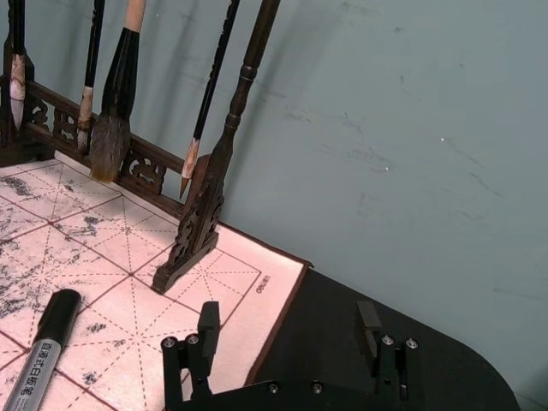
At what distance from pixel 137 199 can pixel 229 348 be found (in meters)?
0.24

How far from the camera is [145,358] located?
0.826 ft

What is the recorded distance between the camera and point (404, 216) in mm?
389

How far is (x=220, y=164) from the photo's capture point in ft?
0.98

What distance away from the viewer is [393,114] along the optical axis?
14.13 inches

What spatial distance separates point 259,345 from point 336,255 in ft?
0.56

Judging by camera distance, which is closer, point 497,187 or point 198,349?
point 198,349

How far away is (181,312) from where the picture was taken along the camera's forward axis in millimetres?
300

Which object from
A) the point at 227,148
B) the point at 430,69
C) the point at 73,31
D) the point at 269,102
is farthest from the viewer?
the point at 73,31

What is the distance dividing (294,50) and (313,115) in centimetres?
7.2

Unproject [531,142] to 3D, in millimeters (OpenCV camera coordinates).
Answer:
(255, -64, 330)

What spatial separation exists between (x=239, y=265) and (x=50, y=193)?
0.746 feet

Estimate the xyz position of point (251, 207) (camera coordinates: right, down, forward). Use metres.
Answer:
(-0.030, 0.001, 0.435)

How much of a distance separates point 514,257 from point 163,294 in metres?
0.37

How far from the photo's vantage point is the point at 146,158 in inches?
13.03

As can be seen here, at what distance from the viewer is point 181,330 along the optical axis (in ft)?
0.93

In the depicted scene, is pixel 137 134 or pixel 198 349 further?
pixel 137 134

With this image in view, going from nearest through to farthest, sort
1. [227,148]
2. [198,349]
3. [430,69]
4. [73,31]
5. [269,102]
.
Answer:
[198,349] < [227,148] < [430,69] < [269,102] < [73,31]

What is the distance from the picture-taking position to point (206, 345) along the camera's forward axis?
137mm

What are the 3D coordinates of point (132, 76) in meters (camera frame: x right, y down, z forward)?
(-0.124, -0.114, 0.291)

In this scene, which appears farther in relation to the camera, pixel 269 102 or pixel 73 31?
pixel 73 31

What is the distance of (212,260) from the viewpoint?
1.231 ft

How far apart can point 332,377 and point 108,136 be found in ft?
0.96
